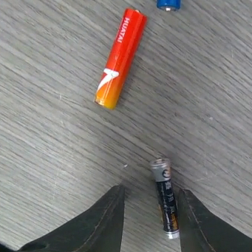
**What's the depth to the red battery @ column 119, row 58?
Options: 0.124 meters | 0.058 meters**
0.124 meters

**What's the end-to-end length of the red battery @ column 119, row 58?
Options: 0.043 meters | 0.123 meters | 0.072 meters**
0.043 meters

